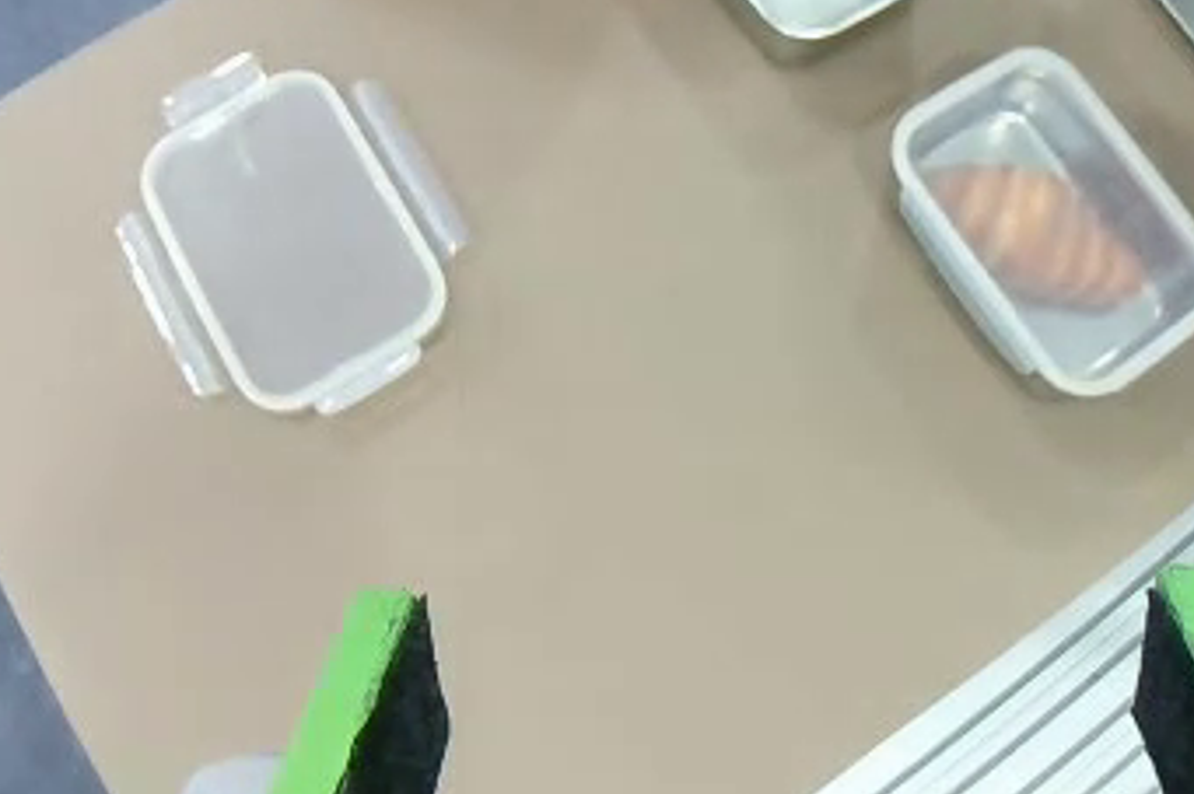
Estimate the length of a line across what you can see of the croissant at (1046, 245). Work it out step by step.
True size ≈ 11.3 cm
Endpoints: (977, 167), (1102, 309)
Size in the image = sqrt((1102 - 977)^2 + (309 - 167)^2) = 189 px
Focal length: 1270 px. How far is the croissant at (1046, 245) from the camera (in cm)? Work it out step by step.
Depth = focal length * true size / size in the image = 1270 * 11.3 / 189 = 75.9 cm
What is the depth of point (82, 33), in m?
1.599
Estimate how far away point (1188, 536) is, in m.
0.846
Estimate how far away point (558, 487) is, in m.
0.662
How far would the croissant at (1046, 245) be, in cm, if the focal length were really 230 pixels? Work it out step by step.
Depth = focal length * true size / size in the image = 230 * 11.3 / 189 = 13.8 cm
